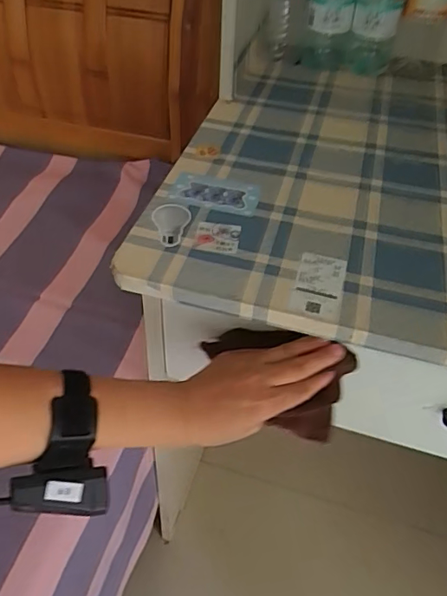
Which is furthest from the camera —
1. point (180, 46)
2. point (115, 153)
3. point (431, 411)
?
point (115, 153)

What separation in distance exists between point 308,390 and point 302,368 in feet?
0.064

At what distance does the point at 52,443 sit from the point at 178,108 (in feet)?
2.108

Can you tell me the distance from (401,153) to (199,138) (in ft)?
0.769

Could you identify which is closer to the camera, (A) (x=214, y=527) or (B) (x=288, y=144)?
(B) (x=288, y=144)

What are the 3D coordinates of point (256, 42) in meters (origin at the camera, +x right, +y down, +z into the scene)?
(0.052, -0.395, 0.767)

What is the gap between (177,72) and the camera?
0.810 meters

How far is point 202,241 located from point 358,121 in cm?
30.7

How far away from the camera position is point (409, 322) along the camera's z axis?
401 mm

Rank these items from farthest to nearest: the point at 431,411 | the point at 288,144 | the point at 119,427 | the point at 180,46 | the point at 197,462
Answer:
1. the point at 197,462
2. the point at 180,46
3. the point at 288,144
4. the point at 431,411
5. the point at 119,427

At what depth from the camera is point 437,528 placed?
101.2 centimetres

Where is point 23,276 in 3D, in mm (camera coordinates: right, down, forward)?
(-295, -32, 742)

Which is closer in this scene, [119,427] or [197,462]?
[119,427]

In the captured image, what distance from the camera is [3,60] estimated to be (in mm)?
861

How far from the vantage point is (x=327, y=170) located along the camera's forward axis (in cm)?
55.4

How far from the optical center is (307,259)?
0.452m

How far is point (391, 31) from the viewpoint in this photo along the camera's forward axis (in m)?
0.698

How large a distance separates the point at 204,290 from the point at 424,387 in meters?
0.226

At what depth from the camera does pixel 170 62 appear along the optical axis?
0.805 metres

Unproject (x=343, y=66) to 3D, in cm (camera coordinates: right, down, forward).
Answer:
(18.7, -36.1, 78.2)

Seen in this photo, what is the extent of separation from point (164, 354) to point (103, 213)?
39.7cm

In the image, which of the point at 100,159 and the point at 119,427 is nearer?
the point at 119,427

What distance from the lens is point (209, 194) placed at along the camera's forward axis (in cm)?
51.1
